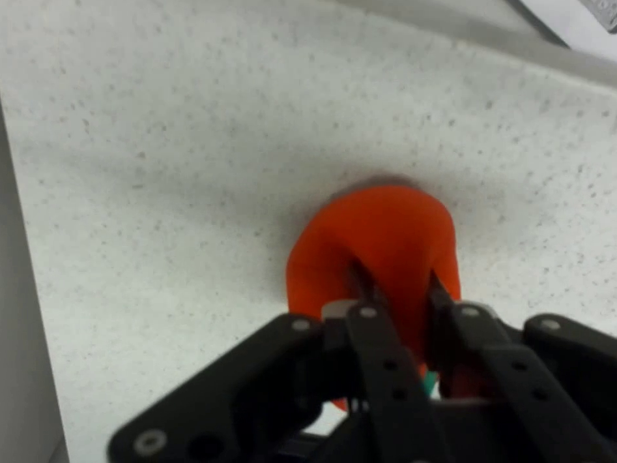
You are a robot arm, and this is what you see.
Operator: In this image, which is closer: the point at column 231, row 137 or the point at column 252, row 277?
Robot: the point at column 231, row 137
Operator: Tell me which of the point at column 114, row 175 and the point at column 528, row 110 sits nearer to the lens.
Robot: the point at column 528, row 110
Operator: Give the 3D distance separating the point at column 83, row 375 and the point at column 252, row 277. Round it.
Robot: about 17 cm
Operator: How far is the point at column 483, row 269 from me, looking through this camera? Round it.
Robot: about 21 cm
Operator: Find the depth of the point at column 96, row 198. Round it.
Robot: about 21 cm
